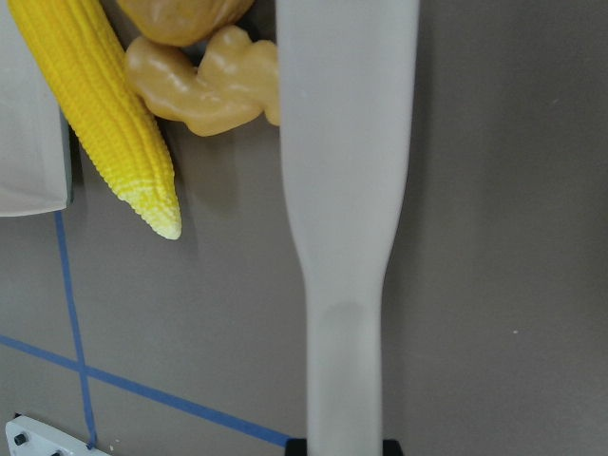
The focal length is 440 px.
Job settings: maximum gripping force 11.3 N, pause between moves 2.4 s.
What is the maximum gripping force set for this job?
The maximum gripping force is set to 11.3 N.
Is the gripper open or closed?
Can't tell from this view
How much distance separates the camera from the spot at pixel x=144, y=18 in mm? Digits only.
217
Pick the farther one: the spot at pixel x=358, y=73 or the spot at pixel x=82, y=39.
spot at pixel x=82, y=39
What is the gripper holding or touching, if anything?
A long, smooth, pale grey object runs up from the gripper's edge of the photo, but it isn't clear whether it is being held or is part of the gripper.
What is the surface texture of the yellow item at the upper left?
It is covered in rows of small bumps, like kernels on a corn cob.
